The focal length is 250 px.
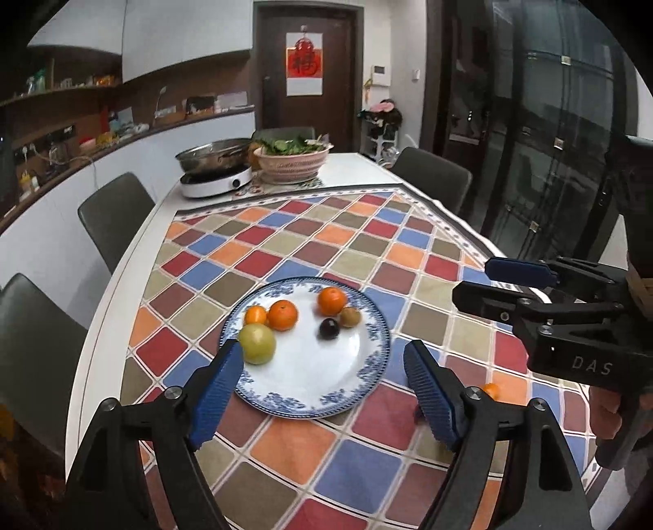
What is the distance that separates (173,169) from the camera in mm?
1544

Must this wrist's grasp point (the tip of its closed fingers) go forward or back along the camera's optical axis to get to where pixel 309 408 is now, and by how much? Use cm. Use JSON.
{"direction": "forward", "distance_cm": 10.6}

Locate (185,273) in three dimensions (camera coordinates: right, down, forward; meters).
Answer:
(-0.259, -0.007, 0.422)

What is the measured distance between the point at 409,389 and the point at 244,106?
2.12 meters

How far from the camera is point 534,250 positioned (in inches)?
40.84

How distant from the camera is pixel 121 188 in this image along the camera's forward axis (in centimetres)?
64.9

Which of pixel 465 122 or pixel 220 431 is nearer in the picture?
pixel 220 431

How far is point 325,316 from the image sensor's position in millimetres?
344

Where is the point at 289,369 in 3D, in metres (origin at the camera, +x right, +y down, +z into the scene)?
(-0.041, 0.110, 0.281)

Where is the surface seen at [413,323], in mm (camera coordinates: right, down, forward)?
(127, 66, 337)

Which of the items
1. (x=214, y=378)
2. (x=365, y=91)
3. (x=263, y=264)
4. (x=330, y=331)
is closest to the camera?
(x=214, y=378)

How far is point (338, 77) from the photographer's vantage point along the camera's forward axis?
5.893 ft

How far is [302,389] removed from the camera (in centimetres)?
26.0

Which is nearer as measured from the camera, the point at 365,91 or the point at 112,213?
the point at 112,213

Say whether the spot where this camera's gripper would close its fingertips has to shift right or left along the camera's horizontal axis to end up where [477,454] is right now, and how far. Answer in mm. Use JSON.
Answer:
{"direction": "right", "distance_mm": 43}

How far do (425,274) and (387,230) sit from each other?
6.00 inches

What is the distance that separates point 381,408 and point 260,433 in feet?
0.44

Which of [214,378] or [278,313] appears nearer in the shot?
[214,378]

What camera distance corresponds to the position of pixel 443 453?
19.5cm

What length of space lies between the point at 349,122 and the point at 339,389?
2471 millimetres

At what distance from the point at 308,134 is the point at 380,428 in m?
1.33

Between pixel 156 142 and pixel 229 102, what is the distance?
653 mm

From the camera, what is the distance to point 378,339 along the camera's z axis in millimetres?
304

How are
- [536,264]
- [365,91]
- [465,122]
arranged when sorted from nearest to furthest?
[536,264] → [365,91] → [465,122]

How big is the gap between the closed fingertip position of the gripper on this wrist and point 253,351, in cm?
16.4

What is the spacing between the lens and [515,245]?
1169 mm

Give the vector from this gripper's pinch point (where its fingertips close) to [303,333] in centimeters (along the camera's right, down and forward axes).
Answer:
(-2.6, 3.9, 19.3)
